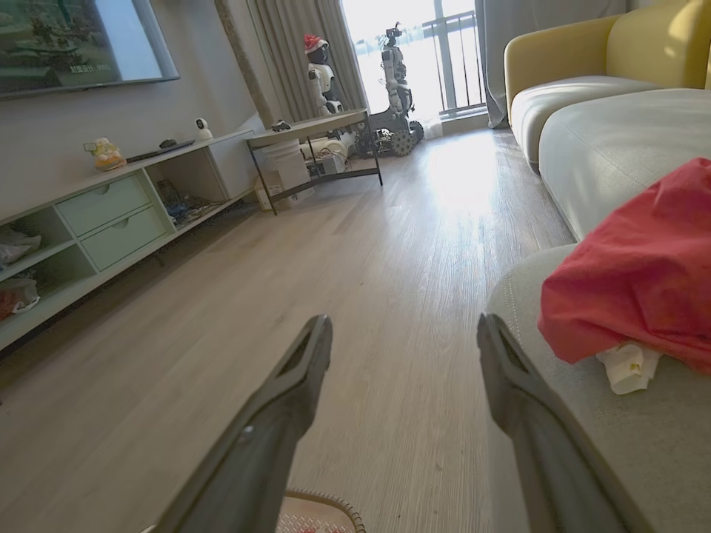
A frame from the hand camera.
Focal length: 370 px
What's the z-distance of the red garment near <706, 258> from the camera? No need to be exact.
7 inches
Of the small table near <316, 126> and the spot at pixel <662, 94>, which lies nearer to the camera?
the spot at pixel <662, 94>
Could you check which is nearer to the camera, the spot at pixel <266, 345> or the spot at pixel <467, 75>?
the spot at pixel <266, 345>
Please report the distance between the lens and the spot at pixel <593, 122>. No need to be exact.
38 inches
Camera-to-spot at pixel <455, 165> range? No need to be exact.
94 inches
Which one is less deep in the scene, the spot at pixel <0, 435> or the spot at pixel <192, 210>?
the spot at pixel <0, 435>
